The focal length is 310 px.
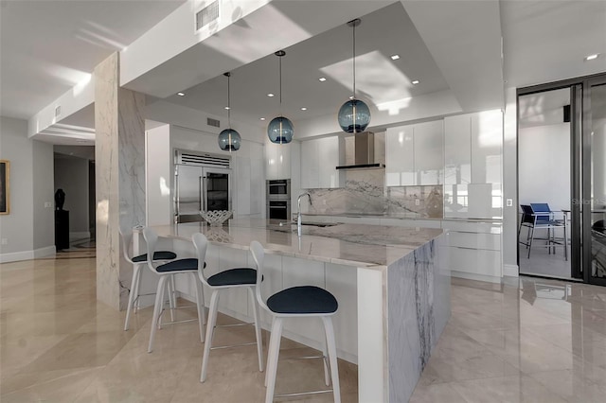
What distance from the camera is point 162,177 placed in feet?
16.5

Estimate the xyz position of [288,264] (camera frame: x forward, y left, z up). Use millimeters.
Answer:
(2439, 117, -503)

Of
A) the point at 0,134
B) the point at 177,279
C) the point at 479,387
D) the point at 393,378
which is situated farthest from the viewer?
the point at 0,134

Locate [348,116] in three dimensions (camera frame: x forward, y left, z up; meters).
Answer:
(2.73, -0.41, 0.76)

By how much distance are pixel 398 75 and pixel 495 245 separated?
2.69m

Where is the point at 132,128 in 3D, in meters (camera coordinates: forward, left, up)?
(3.54, 1.99, 0.85)

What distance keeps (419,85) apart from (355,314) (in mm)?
3572

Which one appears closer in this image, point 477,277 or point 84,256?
point 477,277

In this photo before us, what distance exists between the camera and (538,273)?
454 centimetres

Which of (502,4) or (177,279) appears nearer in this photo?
(502,4)

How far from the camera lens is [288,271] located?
244 cm

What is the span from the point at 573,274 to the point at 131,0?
6049 mm

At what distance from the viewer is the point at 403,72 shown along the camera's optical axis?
153 inches

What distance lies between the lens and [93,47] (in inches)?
127

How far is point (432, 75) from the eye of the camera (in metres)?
3.97

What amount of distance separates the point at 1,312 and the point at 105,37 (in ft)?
10.3

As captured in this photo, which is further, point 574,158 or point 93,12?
point 574,158

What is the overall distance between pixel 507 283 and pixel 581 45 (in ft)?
9.64

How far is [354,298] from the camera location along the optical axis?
209 centimetres

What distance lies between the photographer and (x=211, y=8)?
231cm

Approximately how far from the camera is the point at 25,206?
6141 millimetres

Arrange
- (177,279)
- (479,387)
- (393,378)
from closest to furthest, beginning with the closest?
(393,378) → (479,387) → (177,279)

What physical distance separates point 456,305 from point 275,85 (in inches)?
141
